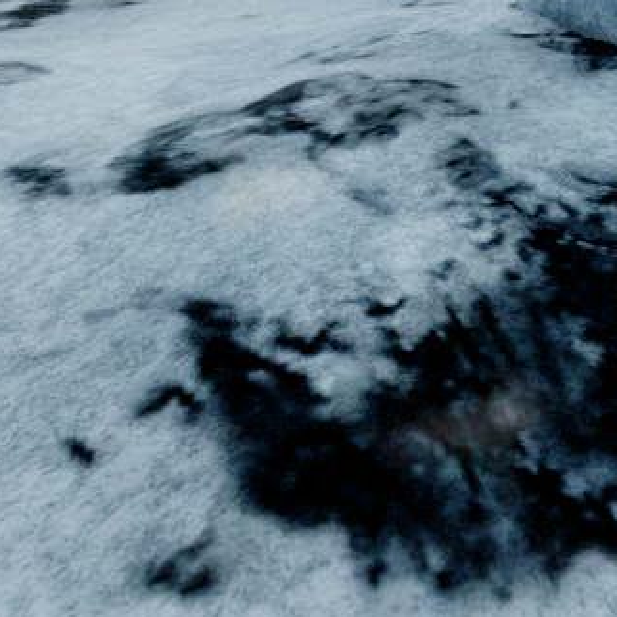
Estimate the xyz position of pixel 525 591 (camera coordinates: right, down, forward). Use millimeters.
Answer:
(284, 365, 784)

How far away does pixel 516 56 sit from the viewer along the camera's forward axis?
2.41 meters

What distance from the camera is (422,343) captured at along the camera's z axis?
111cm

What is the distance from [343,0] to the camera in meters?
4.32

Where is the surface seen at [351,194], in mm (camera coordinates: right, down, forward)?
(117, -295, 1569)

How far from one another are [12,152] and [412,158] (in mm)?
1509

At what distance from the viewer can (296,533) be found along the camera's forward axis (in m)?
0.86

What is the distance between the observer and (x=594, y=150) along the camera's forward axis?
1688 millimetres

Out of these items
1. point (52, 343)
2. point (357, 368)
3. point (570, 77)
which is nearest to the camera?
point (357, 368)

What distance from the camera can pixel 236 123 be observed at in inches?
79.5

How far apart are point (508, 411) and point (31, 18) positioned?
505 centimetres

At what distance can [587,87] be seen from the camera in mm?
2133

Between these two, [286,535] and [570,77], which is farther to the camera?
[570,77]

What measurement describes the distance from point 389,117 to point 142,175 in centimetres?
79

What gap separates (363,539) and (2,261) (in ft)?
3.99

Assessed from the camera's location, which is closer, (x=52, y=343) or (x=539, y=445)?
(x=539, y=445)

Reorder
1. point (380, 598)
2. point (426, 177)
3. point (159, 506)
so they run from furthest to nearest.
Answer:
point (426, 177) → point (159, 506) → point (380, 598)

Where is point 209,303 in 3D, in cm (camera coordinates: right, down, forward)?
(-20, -1, 130)

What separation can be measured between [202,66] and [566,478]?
282cm

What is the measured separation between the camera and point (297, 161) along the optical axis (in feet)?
5.73

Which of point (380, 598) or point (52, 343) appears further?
point (52, 343)

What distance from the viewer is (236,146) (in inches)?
74.0

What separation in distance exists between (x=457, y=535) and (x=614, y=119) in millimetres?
1585
